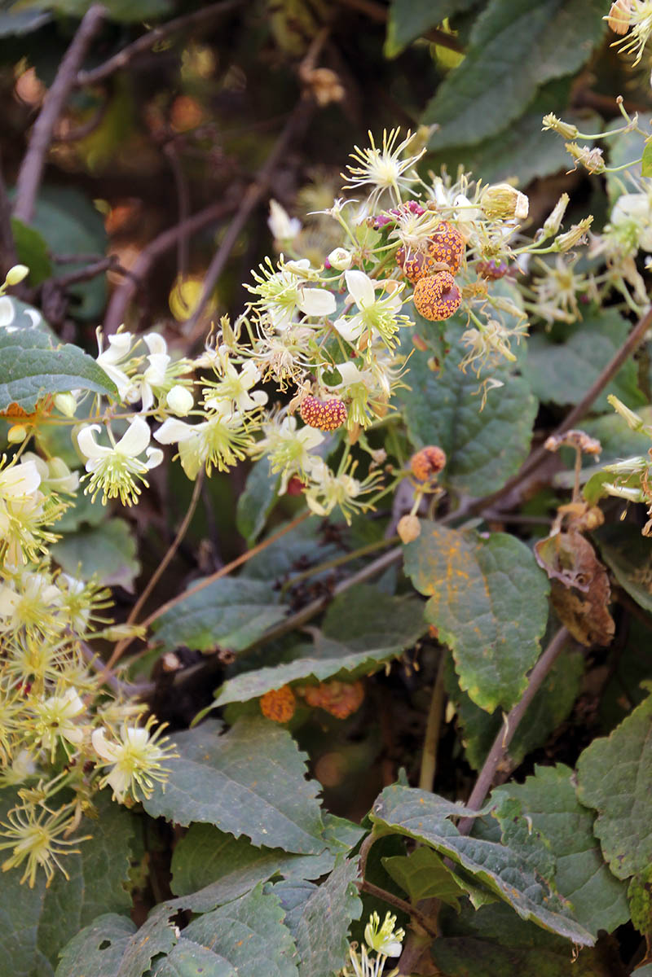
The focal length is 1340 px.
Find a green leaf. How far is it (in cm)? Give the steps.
Location: (477, 856)
Opposite edges: (383, 792), (592, 939)
Apparent size = √((592 - 383)² + (939 - 792)²) = 256 px
Actual size ≈ 5.8 cm
Depth = focal length × actual size / apparent size = 1340 × 5.8 / 256 = 30.4 cm
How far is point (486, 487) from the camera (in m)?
0.369
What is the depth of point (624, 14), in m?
0.300
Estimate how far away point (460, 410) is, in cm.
37.8
